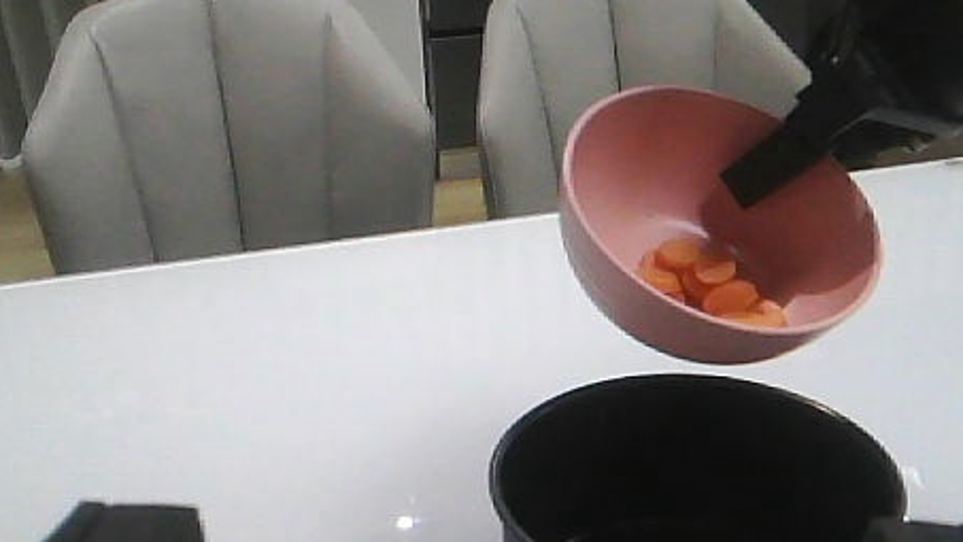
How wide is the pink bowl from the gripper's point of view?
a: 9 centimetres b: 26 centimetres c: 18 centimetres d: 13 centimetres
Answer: d
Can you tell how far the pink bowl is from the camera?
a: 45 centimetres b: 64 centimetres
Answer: a
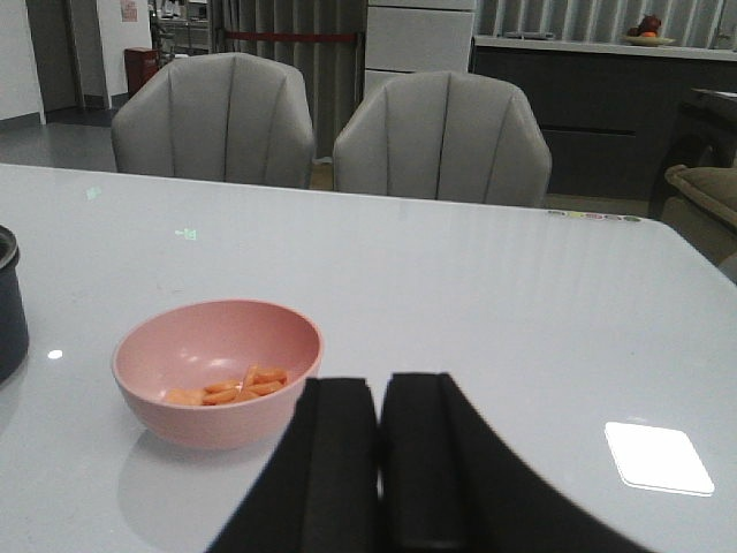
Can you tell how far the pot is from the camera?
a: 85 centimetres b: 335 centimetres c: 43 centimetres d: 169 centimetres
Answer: c
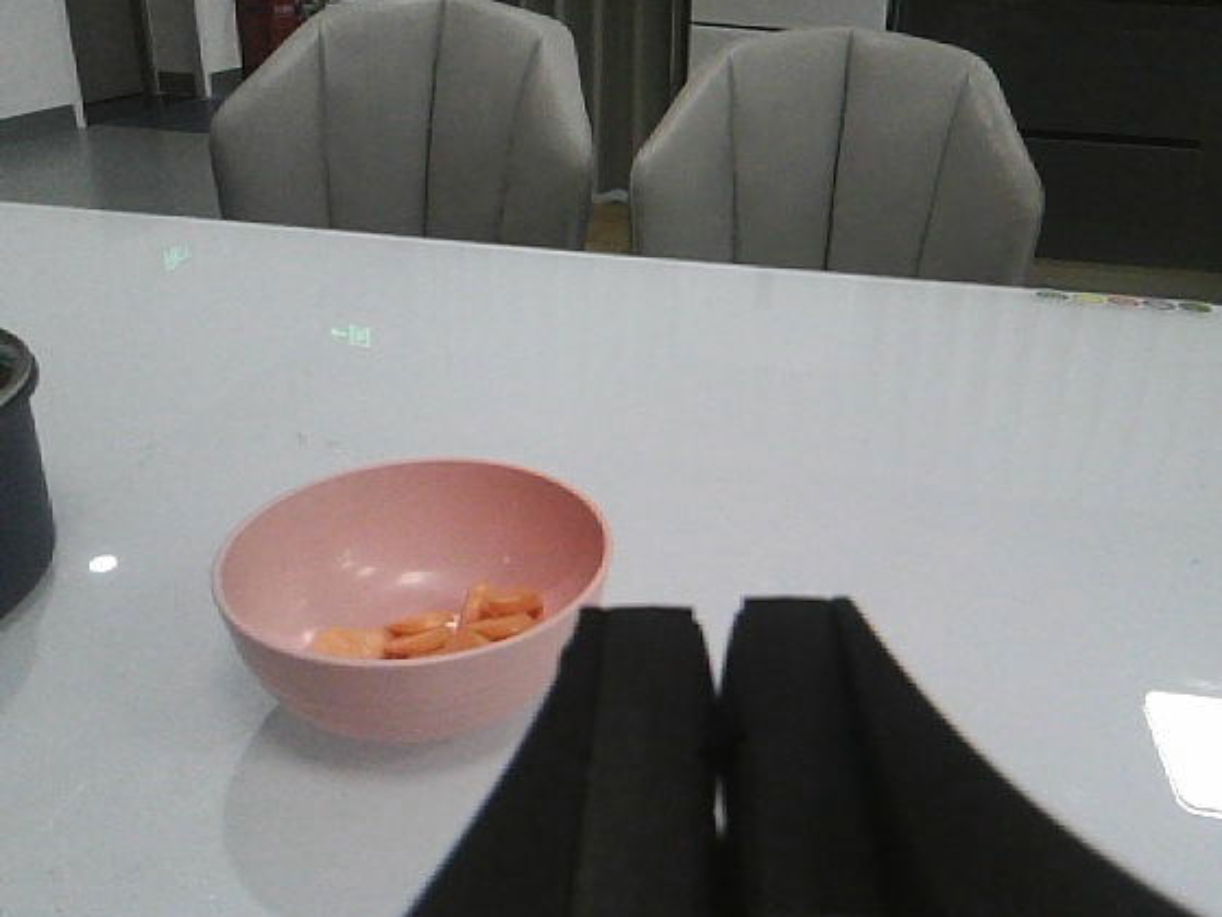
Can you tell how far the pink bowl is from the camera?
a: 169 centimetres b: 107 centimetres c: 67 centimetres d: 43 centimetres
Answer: d
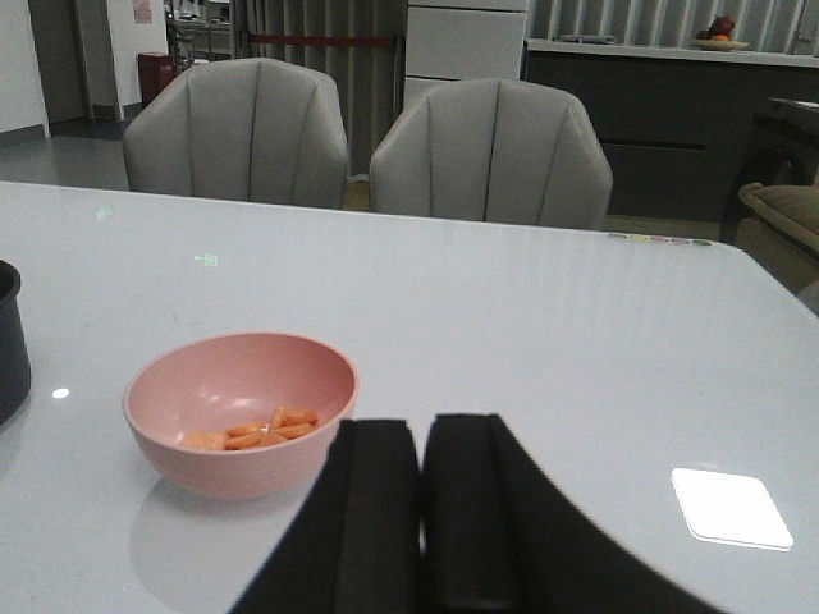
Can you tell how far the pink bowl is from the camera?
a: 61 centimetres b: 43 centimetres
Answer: b
